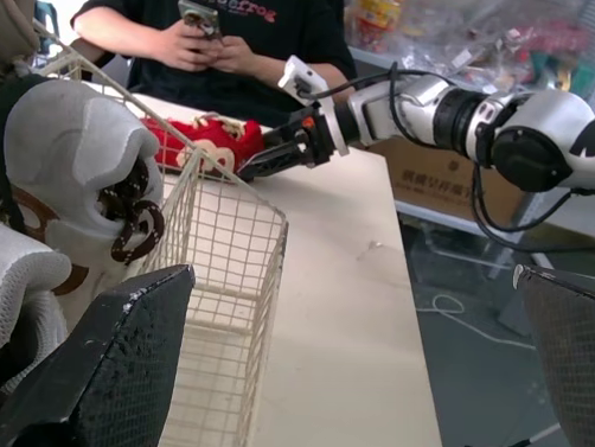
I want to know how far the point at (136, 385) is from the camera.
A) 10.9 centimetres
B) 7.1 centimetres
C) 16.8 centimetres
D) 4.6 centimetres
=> B
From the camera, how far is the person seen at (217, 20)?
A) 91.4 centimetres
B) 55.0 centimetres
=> A
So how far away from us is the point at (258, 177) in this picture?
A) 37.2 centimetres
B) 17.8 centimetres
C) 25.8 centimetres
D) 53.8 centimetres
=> D
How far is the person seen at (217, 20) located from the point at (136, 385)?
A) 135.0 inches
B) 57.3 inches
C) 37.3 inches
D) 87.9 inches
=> C
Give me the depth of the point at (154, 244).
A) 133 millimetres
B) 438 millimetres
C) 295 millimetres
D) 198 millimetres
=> D
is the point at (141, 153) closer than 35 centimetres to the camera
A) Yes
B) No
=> A
